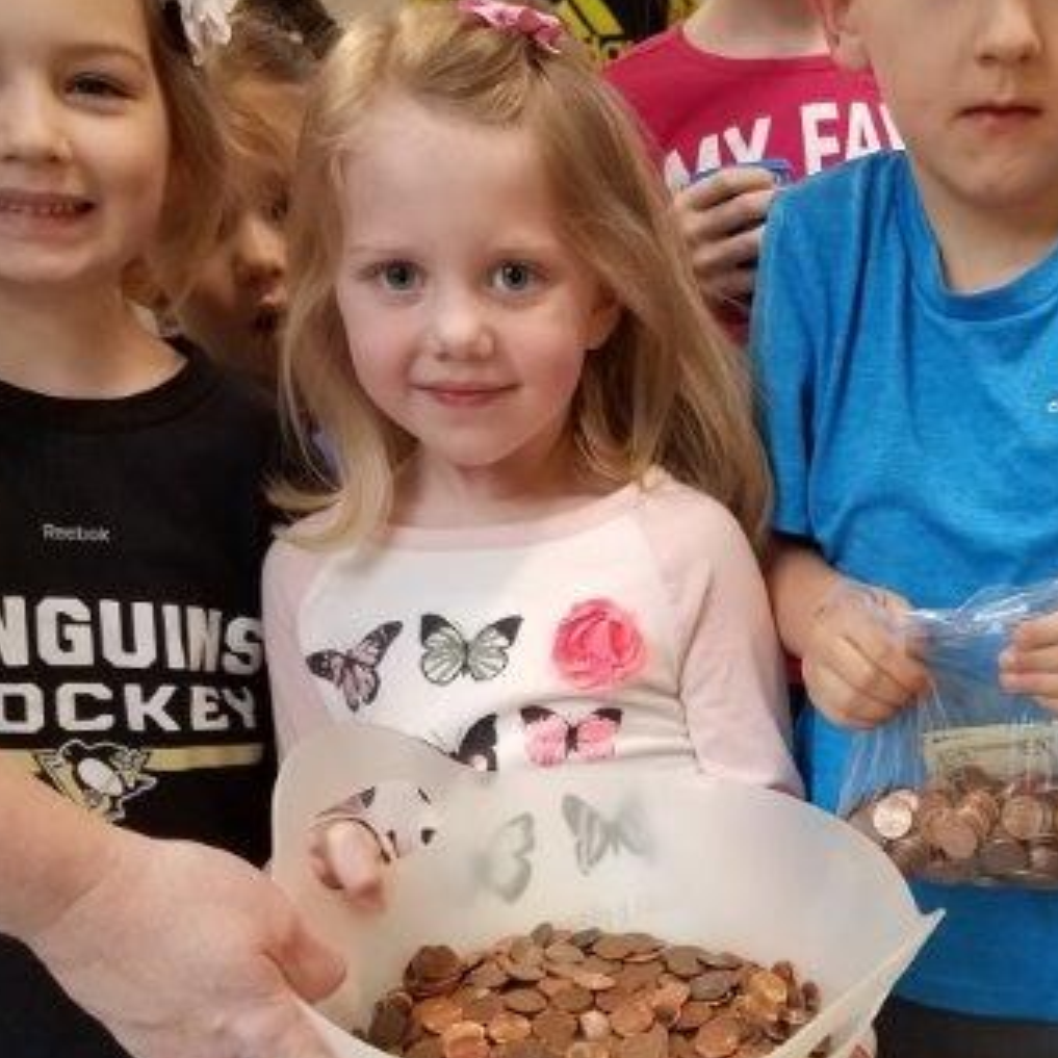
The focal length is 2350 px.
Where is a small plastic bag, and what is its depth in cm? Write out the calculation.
Position in the image: (994, 763)
Edge pixels: (950, 610), (1034, 891)
Span in the image = sqrt((1034 - 950)^2 + (891 - 610)^2) = 293 px
Actual span ≈ 13.8 cm
Depth = focal length * actual span / span in the image = 2350 * 13.8 / 293 = 110.7 cm
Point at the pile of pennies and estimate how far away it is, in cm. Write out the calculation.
Position in the image: (588, 1012)
Edge pixels: (372, 1012), (816, 1009)
Span in the image = sqrt((816 - 372)^2 + (1012 - 1009)^2) = 444 px
Actual span ≈ 20.1 cm
Depth = focal length * actual span / span in the image = 2350 * 20.1 / 444 = 106.4 cm
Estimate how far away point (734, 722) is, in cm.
119.6
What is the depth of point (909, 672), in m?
1.11
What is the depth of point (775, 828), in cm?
111.7
